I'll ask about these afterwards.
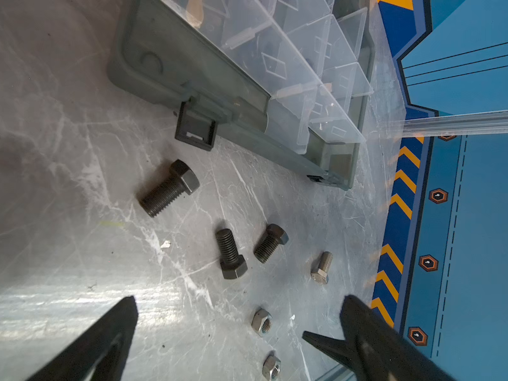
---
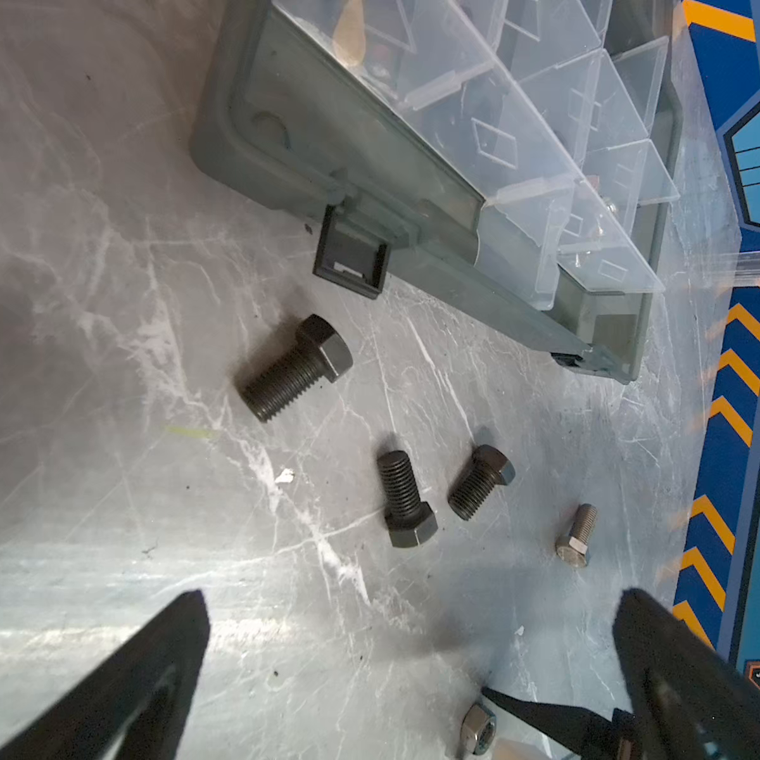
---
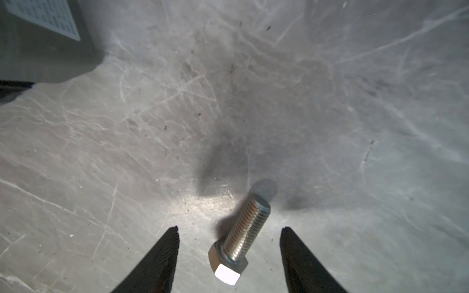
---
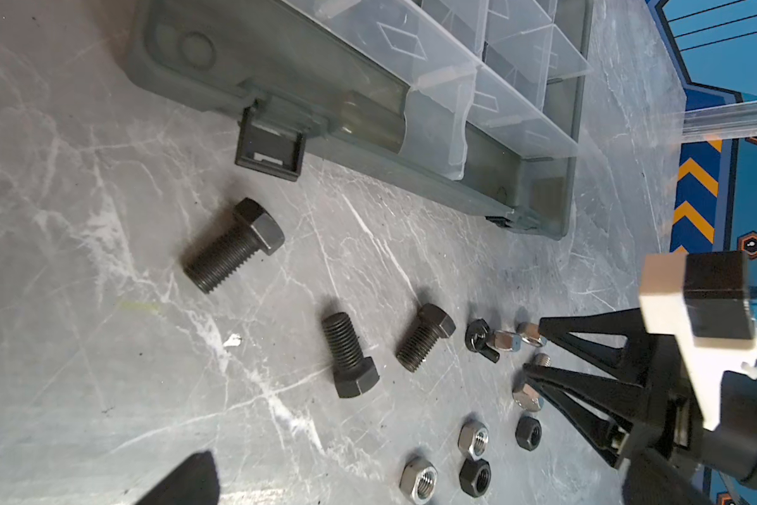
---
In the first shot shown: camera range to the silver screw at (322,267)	34.8 centimeters.
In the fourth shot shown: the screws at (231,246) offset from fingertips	8.1 centimeters left, 0.0 centimeters up, 10.2 centimeters forward.
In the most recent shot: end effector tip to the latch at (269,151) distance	13.3 centimeters.
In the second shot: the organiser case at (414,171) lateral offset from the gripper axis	0.3 centimeters right.
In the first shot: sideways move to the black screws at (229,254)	0.8 centimeters left.
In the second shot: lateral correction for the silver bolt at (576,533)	Right.
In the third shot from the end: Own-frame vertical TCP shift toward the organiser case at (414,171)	Up.
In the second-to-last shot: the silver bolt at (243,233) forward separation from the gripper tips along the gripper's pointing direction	0.6 centimeters.
